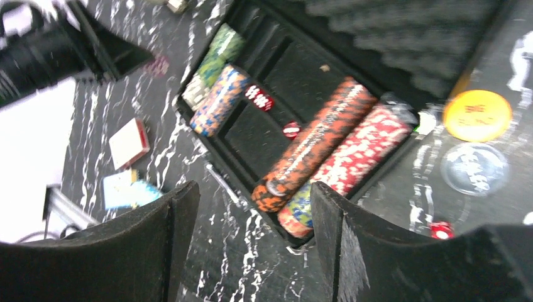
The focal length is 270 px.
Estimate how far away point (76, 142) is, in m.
0.651
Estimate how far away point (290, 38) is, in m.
0.342
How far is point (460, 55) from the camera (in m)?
0.171
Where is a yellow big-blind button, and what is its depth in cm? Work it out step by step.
Position in the image: (478, 112)
Opposite edges: (478, 90), (478, 141)
Size in pixels = 141 - 90 = 51 px
Actual size ≈ 4.9 cm
Depth = focal length * actual size / size in pixels = 270 * 4.9 / 51 = 25.9 cm
